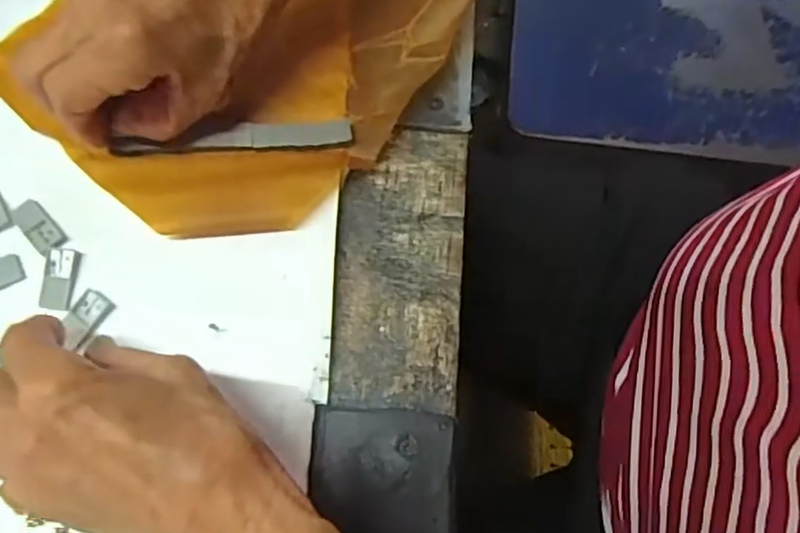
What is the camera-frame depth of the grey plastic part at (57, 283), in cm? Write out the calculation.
Edges: (67, 246), (51, 312)
True size across the line of sight ≈ 3.0 cm
Size in the image = √((67 - 51)² + (312 - 246)²) = 68 px
Focal length ≈ 640 px
Distance from the camera = focal length × true size / size in the image = 640 × 3.0 / 68 = 28.2 cm
